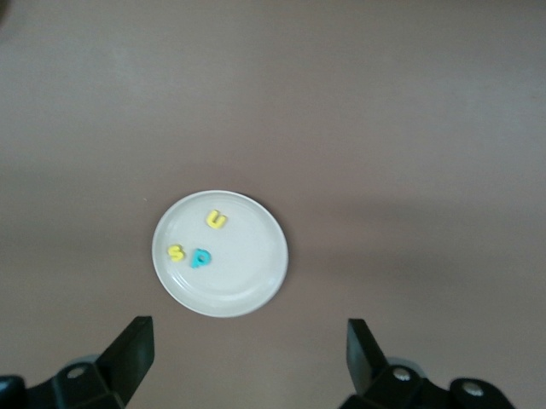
the point at (119, 75) depth estimate - 45 centimeters
beige plate (x, y) - (247, 278)
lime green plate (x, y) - lime green plate not visible
